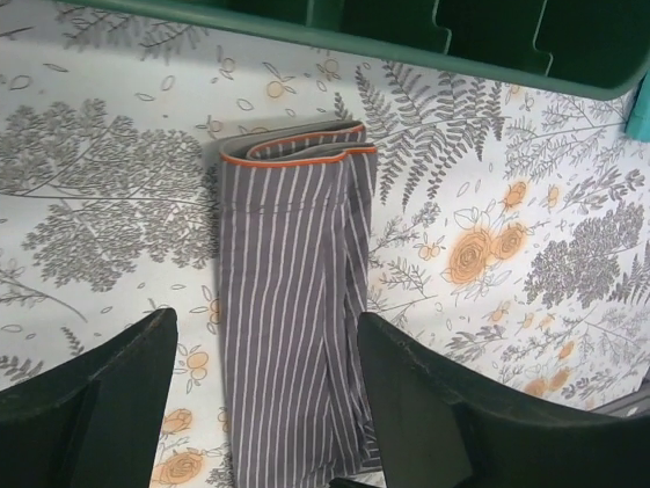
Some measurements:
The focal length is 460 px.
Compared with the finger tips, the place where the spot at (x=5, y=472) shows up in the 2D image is lower.
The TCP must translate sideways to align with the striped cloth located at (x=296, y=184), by 0.5 inches to the right.
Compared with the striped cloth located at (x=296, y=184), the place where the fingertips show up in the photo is lower.
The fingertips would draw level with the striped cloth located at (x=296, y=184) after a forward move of 3.2 inches.
